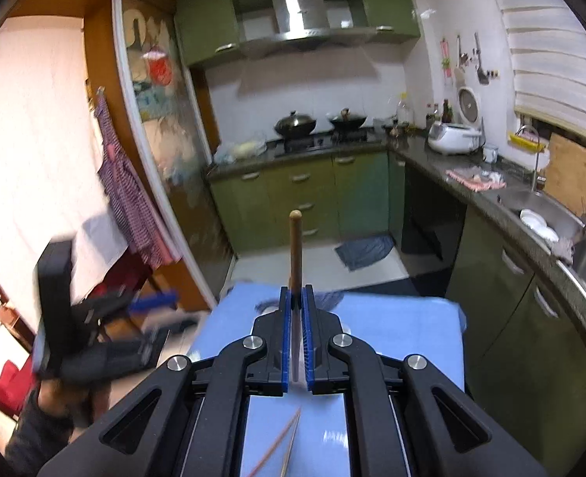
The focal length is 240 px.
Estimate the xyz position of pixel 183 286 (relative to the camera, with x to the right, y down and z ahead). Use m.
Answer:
(-0.707, 0.311, 1.423)

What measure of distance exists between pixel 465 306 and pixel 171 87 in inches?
78.59

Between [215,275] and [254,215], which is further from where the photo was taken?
[254,215]

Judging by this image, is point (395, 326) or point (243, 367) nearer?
point (243, 367)

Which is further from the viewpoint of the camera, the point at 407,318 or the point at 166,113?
the point at 166,113

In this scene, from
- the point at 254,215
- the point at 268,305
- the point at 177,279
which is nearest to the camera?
the point at 268,305

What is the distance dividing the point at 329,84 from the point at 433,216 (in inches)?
55.41

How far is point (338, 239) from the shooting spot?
6.290 feet

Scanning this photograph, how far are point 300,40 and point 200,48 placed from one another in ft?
2.314

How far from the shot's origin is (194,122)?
4.931ft

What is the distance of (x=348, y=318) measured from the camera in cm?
51.8

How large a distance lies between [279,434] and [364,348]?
39.5cm

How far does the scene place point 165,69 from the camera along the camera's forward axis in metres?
1.064

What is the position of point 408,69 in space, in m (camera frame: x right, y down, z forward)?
(0.999, -1.453, 1.513)

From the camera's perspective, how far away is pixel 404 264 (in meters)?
1.601

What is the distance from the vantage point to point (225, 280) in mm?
1750

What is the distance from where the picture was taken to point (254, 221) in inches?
71.16

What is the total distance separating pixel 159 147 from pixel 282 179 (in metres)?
0.838

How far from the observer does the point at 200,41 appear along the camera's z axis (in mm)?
1178

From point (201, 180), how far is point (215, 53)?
37.19 inches

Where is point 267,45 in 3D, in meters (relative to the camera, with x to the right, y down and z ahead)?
(-0.173, -1.311, 1.246)

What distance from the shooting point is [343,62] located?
1.593 meters

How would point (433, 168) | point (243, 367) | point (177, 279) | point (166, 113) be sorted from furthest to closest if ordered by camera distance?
point (177, 279), point (166, 113), point (433, 168), point (243, 367)
